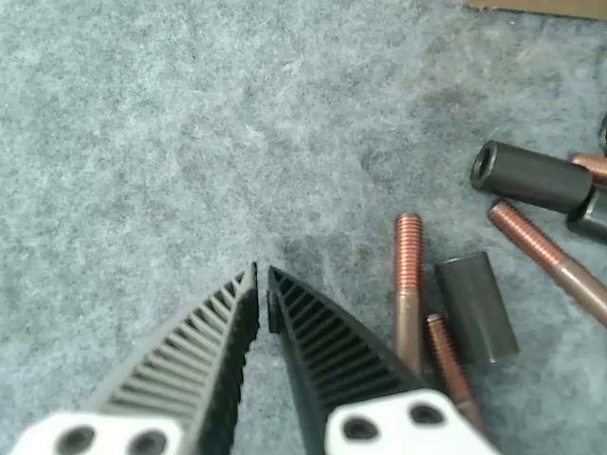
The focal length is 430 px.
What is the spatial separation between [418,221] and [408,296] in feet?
0.08

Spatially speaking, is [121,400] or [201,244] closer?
[121,400]

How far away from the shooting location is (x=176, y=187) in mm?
154

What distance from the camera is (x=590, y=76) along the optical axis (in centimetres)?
15.4

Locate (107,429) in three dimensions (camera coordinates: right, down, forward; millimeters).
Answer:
(-32, 33, 71)

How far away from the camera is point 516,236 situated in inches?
5.54

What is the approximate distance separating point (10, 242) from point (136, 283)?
0.05m

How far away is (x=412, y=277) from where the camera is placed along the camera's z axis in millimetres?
137

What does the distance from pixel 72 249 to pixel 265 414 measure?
3.48 inches

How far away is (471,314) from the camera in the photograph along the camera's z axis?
0.13 metres

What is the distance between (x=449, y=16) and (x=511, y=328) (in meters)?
0.12

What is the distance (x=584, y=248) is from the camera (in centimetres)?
14.2

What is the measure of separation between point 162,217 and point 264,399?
72mm

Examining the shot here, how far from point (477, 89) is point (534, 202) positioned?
0.153 feet

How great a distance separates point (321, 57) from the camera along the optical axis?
162 millimetres

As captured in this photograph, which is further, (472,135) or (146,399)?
(472,135)

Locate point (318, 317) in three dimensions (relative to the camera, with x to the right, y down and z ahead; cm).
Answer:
(0.4, 2.1, 10.6)

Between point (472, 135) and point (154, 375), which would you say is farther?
point (472, 135)

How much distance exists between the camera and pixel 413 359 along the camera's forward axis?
13.0 centimetres

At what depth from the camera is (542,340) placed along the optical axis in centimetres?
13.8

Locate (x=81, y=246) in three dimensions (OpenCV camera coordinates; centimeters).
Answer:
(-7.9, 0.5, 15.2)
